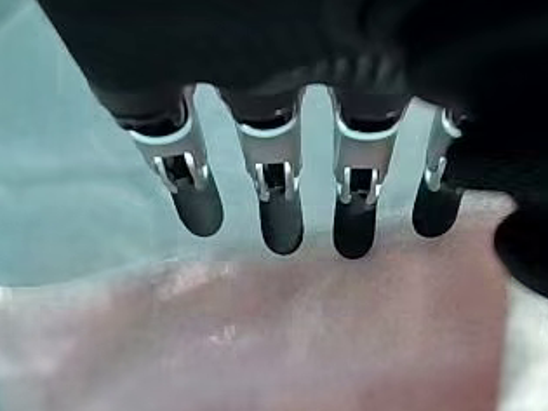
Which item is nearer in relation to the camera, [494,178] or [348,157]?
[494,178]

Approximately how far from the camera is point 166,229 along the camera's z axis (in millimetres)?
300

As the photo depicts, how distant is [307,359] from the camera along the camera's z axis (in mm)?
250

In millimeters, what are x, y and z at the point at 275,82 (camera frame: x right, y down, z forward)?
(1, -19, 96)

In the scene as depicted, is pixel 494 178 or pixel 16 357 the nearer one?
pixel 494 178

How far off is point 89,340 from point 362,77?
27.5cm

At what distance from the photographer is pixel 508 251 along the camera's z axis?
73mm

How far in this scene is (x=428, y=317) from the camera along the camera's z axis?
226mm

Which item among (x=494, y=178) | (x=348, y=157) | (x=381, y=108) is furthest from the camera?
(x=348, y=157)

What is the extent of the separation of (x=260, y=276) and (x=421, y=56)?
207mm

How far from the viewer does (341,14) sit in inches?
2.95

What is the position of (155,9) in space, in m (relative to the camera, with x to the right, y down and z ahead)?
(-0.016, -0.026, 0.086)

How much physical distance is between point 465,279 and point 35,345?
25.8 cm

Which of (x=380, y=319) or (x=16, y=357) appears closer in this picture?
(x=380, y=319)

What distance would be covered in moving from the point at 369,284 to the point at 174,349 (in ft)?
0.373

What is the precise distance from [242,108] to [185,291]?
17.0cm

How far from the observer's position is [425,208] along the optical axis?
0.168 m

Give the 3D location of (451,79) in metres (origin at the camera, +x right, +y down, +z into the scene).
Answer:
(0.021, -0.015, 0.067)

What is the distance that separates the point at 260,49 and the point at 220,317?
0.675ft

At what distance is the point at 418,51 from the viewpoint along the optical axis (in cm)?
6.9

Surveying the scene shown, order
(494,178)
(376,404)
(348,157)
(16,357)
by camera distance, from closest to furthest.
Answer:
1. (494,178)
2. (348,157)
3. (376,404)
4. (16,357)

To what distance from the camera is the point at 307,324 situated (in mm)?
253

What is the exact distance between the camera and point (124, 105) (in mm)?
120
